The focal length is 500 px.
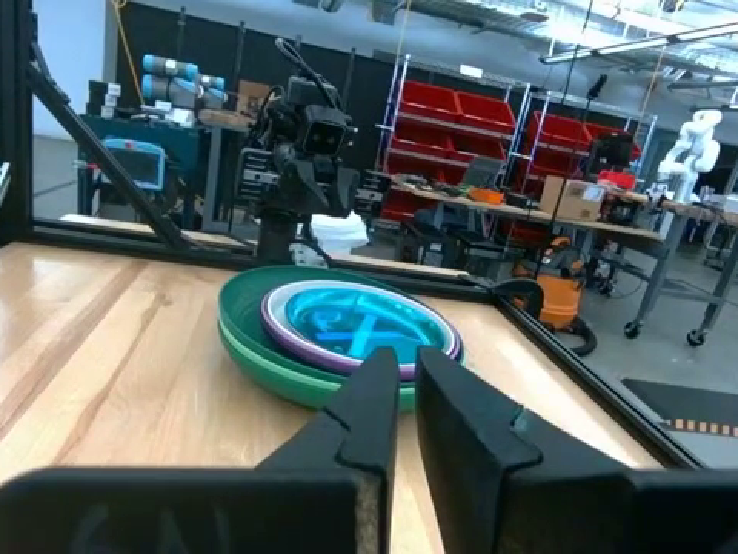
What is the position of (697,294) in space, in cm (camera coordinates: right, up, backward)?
(244.4, -13.3, -375.8)

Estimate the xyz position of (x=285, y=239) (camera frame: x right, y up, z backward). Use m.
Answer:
(-0.125, 0.056, -0.738)

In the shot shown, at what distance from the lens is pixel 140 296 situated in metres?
0.584

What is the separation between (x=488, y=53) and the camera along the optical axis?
16.390 feet

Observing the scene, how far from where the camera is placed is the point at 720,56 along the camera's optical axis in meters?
5.089

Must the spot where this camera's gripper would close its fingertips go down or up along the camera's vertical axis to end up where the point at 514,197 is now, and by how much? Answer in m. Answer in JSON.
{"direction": "up", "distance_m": 0.554}

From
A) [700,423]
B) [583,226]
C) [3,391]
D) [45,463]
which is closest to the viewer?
[45,463]

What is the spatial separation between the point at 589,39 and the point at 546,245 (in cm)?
294.5

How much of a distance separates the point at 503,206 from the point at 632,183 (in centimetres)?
144.4

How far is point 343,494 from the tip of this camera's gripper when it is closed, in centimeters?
7.5

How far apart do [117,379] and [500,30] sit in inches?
209.64

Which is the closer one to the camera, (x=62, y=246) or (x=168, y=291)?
(x=168, y=291)

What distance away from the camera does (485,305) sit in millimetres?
822

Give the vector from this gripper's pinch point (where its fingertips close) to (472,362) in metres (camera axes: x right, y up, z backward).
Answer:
(0.116, -0.082, -0.488)

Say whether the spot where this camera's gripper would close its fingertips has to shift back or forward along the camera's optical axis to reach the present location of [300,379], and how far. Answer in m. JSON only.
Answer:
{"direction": "forward", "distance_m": 0.284}

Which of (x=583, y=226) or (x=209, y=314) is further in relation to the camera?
(x=583, y=226)

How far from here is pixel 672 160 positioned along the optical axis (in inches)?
134.48

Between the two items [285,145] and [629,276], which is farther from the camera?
[629,276]

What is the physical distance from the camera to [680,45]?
16.552 ft

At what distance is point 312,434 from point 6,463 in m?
0.339

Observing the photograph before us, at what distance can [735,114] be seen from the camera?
533.2 centimetres

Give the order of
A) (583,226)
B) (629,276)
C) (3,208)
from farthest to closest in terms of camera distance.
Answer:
(629,276) → (583,226) → (3,208)

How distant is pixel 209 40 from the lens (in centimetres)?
374.2

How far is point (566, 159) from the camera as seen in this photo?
4803mm

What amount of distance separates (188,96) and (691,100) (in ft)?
16.749

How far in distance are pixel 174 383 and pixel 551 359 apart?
465 millimetres

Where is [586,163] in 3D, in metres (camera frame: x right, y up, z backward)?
(1.987, 1.033, -4.611)
